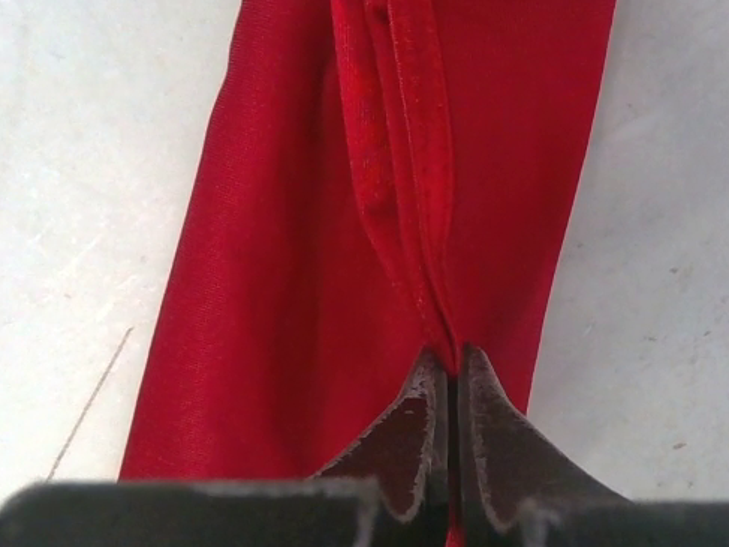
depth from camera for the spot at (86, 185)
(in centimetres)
approx. 15.5 cm
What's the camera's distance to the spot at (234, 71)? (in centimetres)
approx. 14.9 cm
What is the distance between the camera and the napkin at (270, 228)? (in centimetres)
approx. 14.7 cm
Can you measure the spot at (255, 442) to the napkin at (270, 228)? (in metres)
approx. 0.050 m
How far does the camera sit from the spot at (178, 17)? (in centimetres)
approx. 14.9 cm
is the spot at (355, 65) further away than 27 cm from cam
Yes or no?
no
